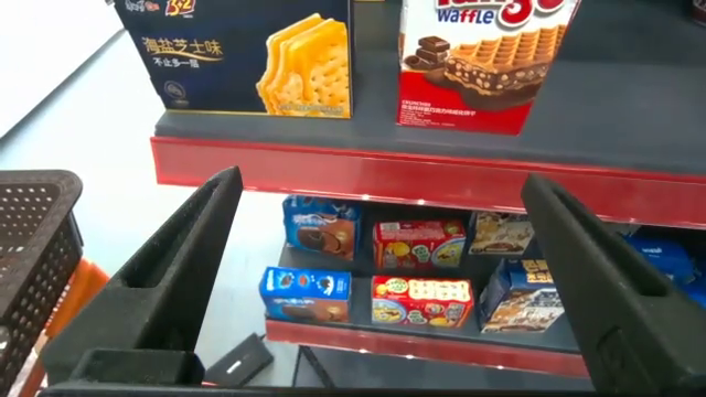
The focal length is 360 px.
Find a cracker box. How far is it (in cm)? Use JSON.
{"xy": [254, 55], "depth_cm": 25.9}
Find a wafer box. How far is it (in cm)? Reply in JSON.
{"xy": [485, 55], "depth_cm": 23.4}
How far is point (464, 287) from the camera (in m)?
0.546
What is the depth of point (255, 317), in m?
1.117
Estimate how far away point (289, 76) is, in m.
0.269
